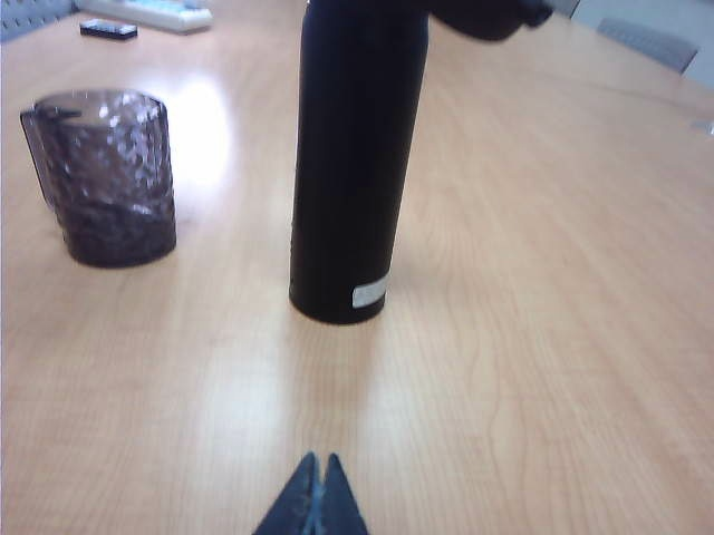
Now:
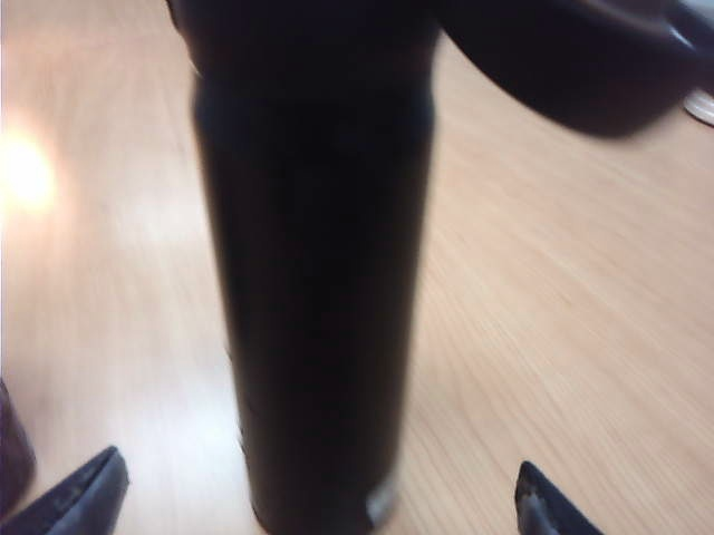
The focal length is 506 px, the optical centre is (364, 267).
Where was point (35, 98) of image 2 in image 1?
[227, 70]
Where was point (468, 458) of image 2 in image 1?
[435, 312]
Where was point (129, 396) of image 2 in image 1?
[237, 230]
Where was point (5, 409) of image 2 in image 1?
[171, 194]
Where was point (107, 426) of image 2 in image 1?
[221, 238]
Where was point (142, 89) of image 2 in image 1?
hidden
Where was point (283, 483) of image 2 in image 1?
[307, 256]
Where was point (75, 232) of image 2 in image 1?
[231, 148]
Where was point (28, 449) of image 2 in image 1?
[174, 229]
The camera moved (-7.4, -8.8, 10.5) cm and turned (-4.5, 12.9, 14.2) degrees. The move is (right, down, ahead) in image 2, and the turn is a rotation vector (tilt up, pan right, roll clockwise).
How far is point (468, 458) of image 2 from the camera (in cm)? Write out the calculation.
In image 1: (435, 312)
Lens distortion: small
Corrected for the turn = (435, 312) rotated by (4.5, -12.9, -14.2) degrees = (325, 268)
Disparity in y = 268 - 458 = -190 px
Pixels from centre = 268 - 267 = 1 px
Depth = (focal length * move down - pixels from centre * move ahead) / disparity = (506 * (-8.8) - 1 * 10.5) / (-190) = (-4452.8 - 10.5) / (-190) = -4463.3 / (-190) = 23.5 cm
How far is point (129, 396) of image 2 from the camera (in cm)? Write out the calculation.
In image 1: (237, 230)
Lens distortion: small
Corrected for the turn = (237, 230) rotated by (4.5, -12.9, -14.2) degrees = (95, 235)
Disparity in y = 235 - 396 = -161 px
Pixels from centre = 235 - 267 = -32 px
Depth = (focal length * move down - pixels from centre * move ahead) / disparity = (506 * (-8.8) - (-32) * 10.5) / (-161) = (-4452.8 - (-336)) / (-161) = -4116.8 / (-161) = 25.6 cm
